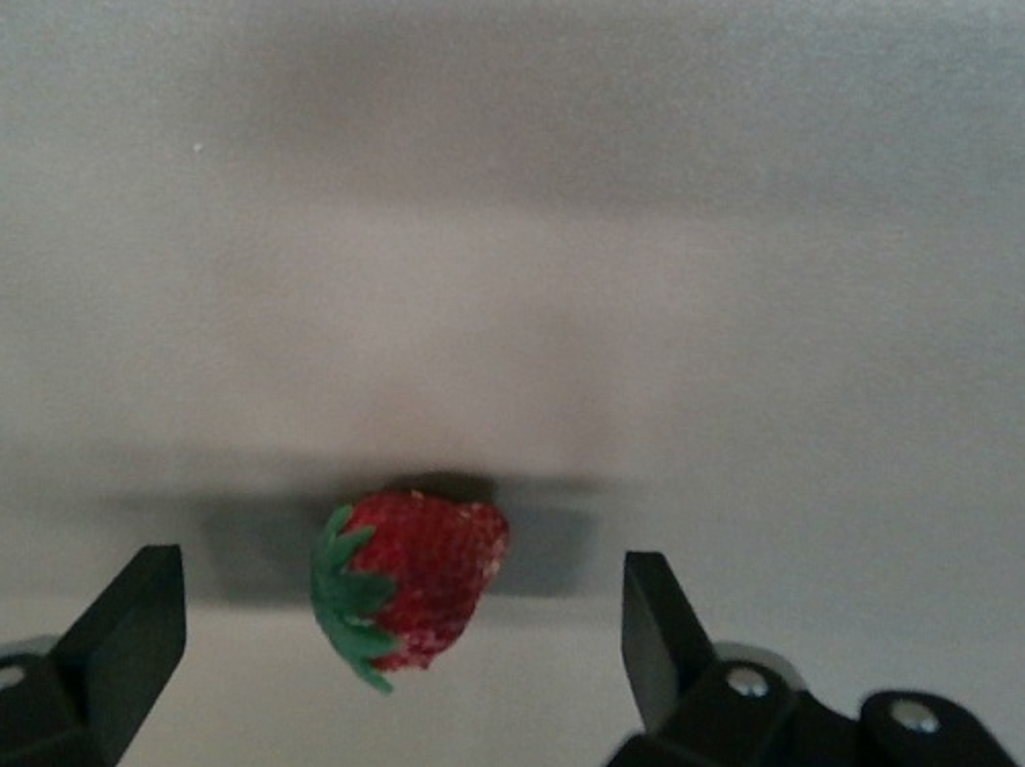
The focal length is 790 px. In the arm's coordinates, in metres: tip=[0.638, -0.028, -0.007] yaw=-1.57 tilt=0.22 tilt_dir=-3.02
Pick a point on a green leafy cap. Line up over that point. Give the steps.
Green leafy cap: pixel (344, 594)
Going straight down, the gripper lands at: (411, 571)
Gap right in the image ~ -0.010 m
Gap up in the image ~ 0.019 m (measured parallel to the ground, though from here the point appears below the landing spot)
Image right, in the arm's axes = (cos(yaw), sin(yaw)) = (cos(-1.57), sin(-1.57)) = (0.001, -1.000)
Image up, in the arm's axes = (-sin(yaw), cos(yaw)) = (1.000, 0.001)
Move = gap right * image right + gap up * image up = -0.010 * (0.001, -1.000) + 0.019 * (1.000, 0.001) = (0.019, 0.010) m
Target = tip + move = (0.638, -0.028) + (0.019, 0.010) = (0.657, -0.018) m
Distance to move = sqrt(0.019**2 + 0.010**2) = 0.021 m
Lined up already (within 0.02 m)? 0.021 >= 0.02, so no
